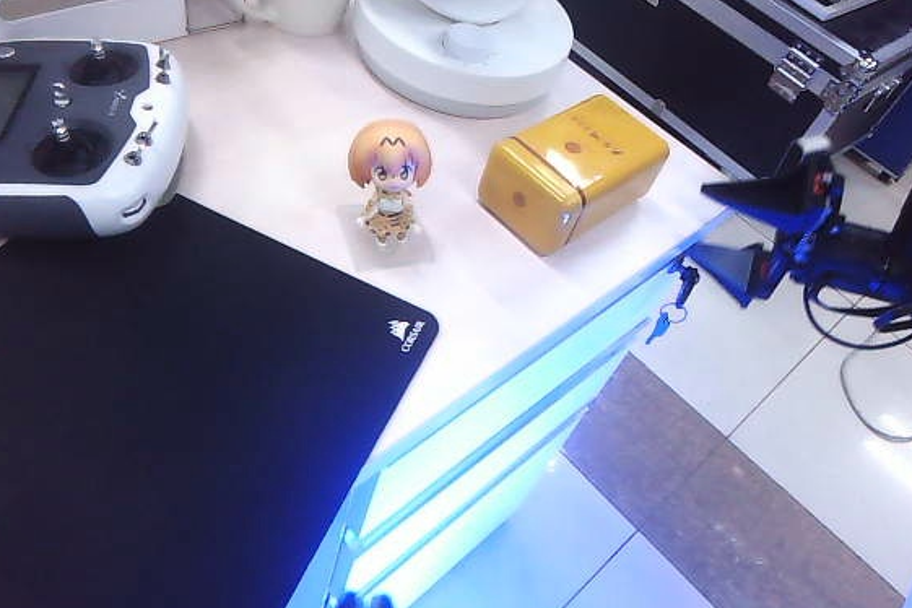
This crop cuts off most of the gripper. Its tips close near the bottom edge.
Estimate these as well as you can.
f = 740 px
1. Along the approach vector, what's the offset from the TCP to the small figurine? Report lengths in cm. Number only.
40.3
